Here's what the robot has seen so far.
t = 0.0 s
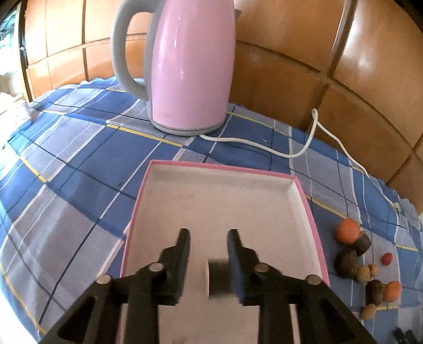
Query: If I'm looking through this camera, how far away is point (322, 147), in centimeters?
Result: 34.3
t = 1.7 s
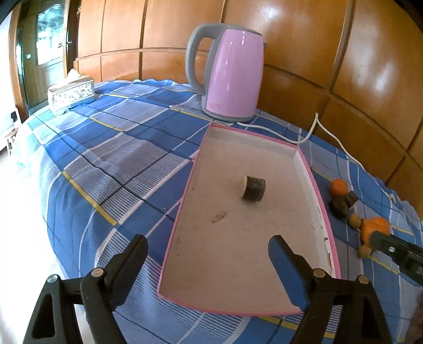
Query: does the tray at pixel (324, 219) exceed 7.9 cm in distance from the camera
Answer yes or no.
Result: yes
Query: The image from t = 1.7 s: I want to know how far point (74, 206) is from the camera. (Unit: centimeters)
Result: 17.9
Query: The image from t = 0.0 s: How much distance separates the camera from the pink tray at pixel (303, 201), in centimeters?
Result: 18.7
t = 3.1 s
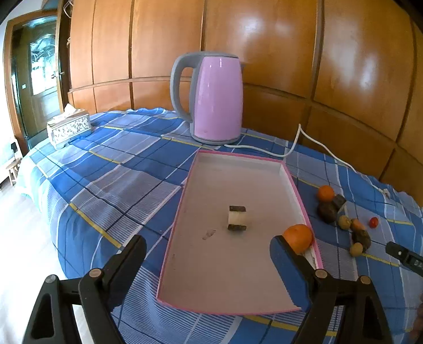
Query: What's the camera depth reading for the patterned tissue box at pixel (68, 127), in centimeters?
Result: 43.8
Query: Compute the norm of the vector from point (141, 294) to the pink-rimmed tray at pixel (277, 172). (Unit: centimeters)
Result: 33.4
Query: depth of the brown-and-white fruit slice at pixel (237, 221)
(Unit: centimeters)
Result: 22.8
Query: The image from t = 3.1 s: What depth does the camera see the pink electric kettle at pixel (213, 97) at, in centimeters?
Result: 39.3
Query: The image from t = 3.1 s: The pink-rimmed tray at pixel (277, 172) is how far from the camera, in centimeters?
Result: 35.7
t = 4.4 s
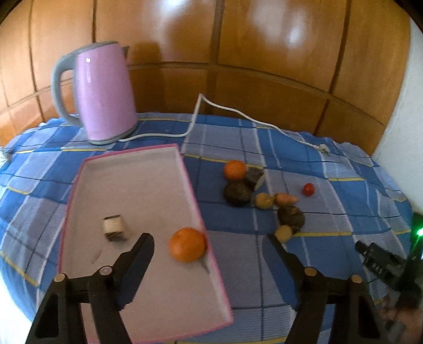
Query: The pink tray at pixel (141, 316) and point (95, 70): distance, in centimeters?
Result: 41.8
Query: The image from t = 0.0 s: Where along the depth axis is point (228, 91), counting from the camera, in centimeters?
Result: 27.4
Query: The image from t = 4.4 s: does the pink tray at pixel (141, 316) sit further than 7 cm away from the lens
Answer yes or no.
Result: yes
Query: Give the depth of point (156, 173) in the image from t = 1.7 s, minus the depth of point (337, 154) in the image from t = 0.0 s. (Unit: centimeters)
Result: -9.1
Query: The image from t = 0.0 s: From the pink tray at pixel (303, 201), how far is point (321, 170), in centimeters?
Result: 15.2
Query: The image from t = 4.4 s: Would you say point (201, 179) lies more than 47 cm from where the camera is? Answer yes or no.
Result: no
